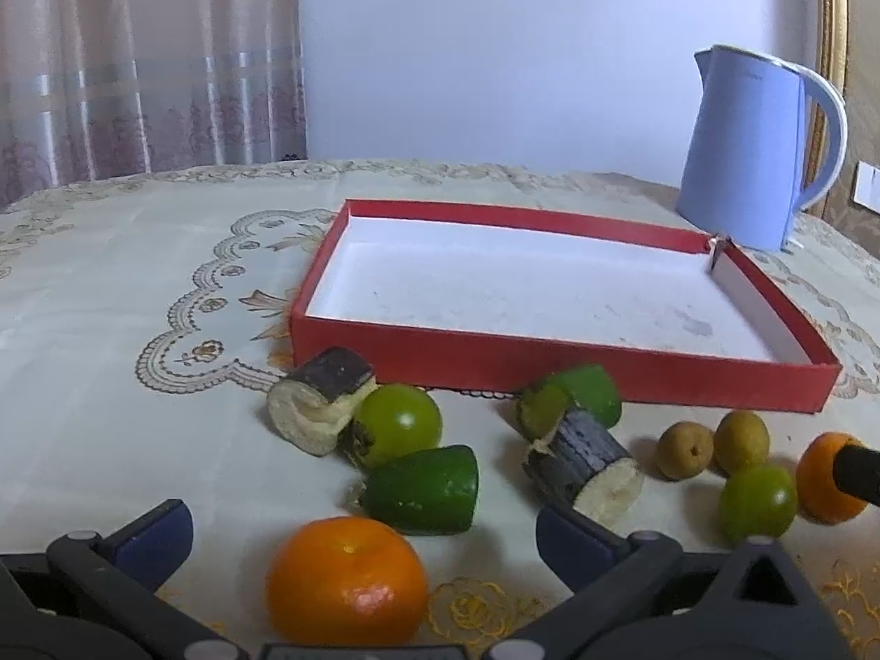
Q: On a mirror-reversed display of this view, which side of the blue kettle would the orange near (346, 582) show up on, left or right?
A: right
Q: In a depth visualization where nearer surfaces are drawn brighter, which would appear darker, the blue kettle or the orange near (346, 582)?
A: the blue kettle
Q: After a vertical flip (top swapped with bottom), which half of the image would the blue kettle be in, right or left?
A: right
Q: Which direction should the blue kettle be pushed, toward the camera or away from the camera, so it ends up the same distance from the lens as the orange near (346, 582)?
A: toward the camera
